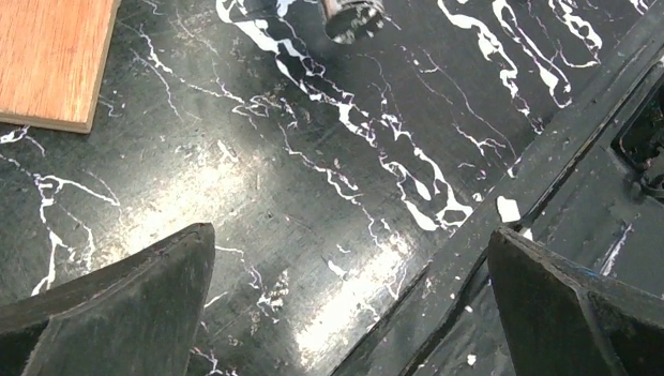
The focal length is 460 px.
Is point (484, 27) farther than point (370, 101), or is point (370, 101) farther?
point (484, 27)

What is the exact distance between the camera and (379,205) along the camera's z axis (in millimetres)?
292

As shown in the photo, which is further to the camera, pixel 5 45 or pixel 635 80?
pixel 635 80

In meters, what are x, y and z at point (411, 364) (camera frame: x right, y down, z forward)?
(0.048, 0.106, 0.276)

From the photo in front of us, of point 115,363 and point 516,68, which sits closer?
point 115,363

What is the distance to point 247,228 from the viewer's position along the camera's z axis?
0.263 metres

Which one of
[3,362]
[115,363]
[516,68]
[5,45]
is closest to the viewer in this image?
[3,362]

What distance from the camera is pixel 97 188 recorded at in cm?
24.6

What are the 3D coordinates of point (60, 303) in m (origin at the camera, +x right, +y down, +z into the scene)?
(-0.049, 0.021, 0.086)

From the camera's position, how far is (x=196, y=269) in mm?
137

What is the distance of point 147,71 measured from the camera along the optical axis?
270 millimetres

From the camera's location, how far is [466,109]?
0.335 m

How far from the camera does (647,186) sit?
36.5 centimetres

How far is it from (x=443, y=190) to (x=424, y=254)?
0.156 feet

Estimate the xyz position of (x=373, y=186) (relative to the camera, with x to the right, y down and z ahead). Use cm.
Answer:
(2.7, -0.1, 29.4)

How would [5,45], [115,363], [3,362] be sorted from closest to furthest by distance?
[3,362]
[115,363]
[5,45]

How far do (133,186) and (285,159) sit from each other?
0.279 ft

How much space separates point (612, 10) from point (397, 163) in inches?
11.75

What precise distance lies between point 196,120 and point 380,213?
0.124 meters

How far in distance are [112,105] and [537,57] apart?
0.319 metres

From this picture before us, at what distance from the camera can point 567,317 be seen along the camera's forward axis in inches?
3.67

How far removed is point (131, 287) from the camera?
9.8cm

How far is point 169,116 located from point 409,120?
0.505ft
